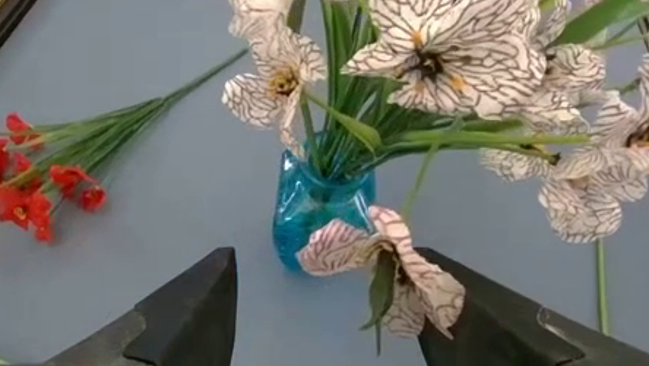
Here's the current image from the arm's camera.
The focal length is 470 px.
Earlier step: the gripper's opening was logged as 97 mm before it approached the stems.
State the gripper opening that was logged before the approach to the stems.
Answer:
97 mm
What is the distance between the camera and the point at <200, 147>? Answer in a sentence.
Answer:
The point at <200, 147> has a depth from the camera of 43.5 cm.
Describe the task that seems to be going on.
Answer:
The gripper seems to be arranging artificial flowers in a vase.
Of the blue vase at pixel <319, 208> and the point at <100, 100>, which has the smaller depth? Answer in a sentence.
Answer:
Between the blue vase at pixel <319, 208> and the point at <100, 100>, the one more in the foreground is the blue vase at pixel <319, 208>.
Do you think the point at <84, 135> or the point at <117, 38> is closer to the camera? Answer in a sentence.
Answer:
From the camera's viewpoint, the closer of the point at <84, 135> and the point at <117, 38> is the point at <84, 135>.
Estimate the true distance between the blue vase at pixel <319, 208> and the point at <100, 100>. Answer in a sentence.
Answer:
Measured in 3D, the distance from the blue vase at pixel <319, 208> to the point at <100, 100> is 27.9 cm.
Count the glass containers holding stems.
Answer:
One
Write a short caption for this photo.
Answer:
Artificial flowers on a grey surface
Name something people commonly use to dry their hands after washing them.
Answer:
A towel
